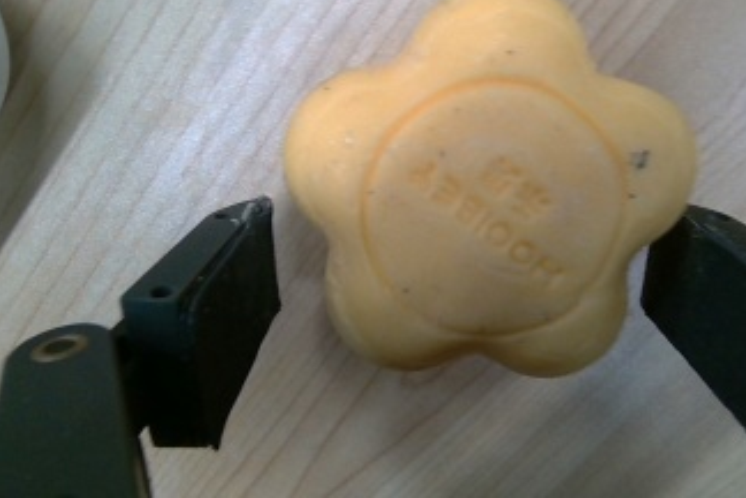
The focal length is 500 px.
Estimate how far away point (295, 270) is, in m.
0.111
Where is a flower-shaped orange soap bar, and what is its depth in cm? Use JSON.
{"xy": [493, 167], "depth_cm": 6.3}
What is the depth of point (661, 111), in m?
0.067
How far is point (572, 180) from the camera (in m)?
0.064
